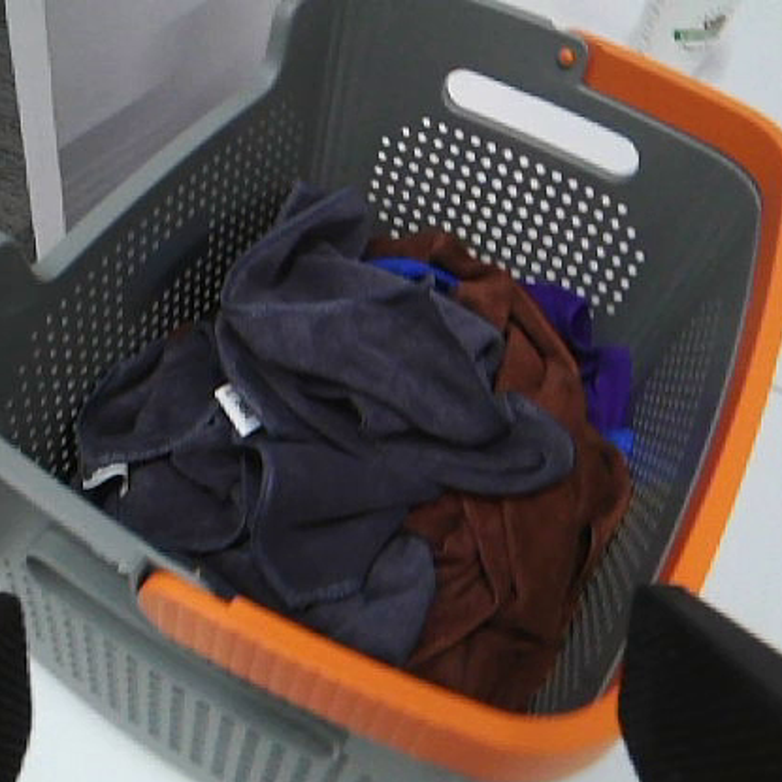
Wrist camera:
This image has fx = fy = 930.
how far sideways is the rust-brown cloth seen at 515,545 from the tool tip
9.0 cm to the right

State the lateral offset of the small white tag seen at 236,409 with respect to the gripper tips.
3.7 cm to the left

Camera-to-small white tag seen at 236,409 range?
approx. 44.1 cm

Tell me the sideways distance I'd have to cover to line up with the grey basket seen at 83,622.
8.2 cm to the left

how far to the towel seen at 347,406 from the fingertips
approx. 31.8 cm

